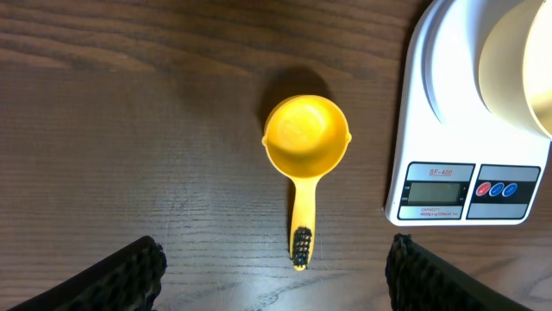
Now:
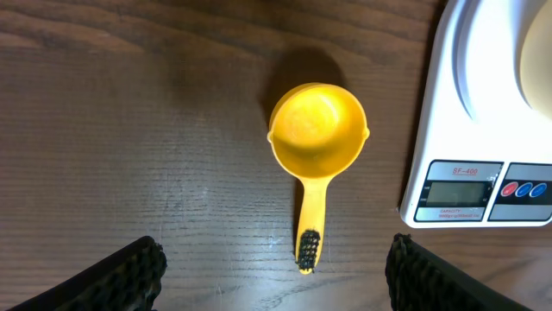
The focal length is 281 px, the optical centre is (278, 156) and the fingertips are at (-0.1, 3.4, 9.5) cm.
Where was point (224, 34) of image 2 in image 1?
[225, 55]
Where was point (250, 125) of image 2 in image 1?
[248, 133]
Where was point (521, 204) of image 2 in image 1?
[495, 203]
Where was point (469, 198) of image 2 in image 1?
[447, 197]
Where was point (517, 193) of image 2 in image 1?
[490, 192]
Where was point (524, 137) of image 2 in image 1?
[491, 140]
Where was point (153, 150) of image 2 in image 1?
[162, 156]
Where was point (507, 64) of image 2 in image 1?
[468, 73]
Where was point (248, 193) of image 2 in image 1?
[246, 194]
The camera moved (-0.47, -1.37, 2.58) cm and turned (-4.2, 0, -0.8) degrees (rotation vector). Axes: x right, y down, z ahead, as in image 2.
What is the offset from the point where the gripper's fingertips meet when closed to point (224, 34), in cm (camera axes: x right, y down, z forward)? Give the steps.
In image 1: (225, 55)
Lens distortion: small
Without the rotation = (225, 55) rotated by (4.2, 0, 0.8) degrees = (225, 30)
Shift in y = 30 - 34 = -4 px, too small to triangulate
Estimated depth: about 18.7 cm
Right of the camera = (x - centre x) * depth / focal length = (224 - 278) * 18.7 / 281 = -3.6 cm
Down from the camera = (y - centre y) * depth / focal length = (34 - 156) * 18.7 / 281 = -8.1 cm
From the fingertips = (right, down, depth) - fingertips = (-3.6, -8.1, 18.7) - (-0.1, 3.4, 9.5) = (-3.5, -11.5, 9.2) cm
Would the fingertips close on that exact spot? no
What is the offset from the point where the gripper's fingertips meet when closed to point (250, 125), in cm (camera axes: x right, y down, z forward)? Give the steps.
In image 1: (248, 133)
Lens distortion: small
Without the rotation = (248, 133) rotated by (4.2, 0, 0.8) degrees = (248, 112)
Shift in y = 112 - 125 = -13 px
Pixels from centre = 112 - 156 = -44 px
Depth = (focal length * move down - pixels from centre * move ahead) / shift = (281 * (-1.37) - (-44) * 2.58) / (-13) = (-384.97 - (-113.52)) / (-13) = -271.45 / (-13) = 20.9 cm
Right of the camera = (x - centre x) * depth / focal length = (250 - 278) * 20.9 / 281 = -2.1 cm
Down from the camera = (y - centre y) * depth / focal length = (125 - 156) * 20.9 / 281 = -2.3 cm
From the fingertips = (right, down, depth) - fingertips = (-2.1, -2.3, 20.9) - (-0.1, 3.4, 9.5) = (-2.0, -5.7, 11.4) cm
Would the fingertips close on that exact spot? no
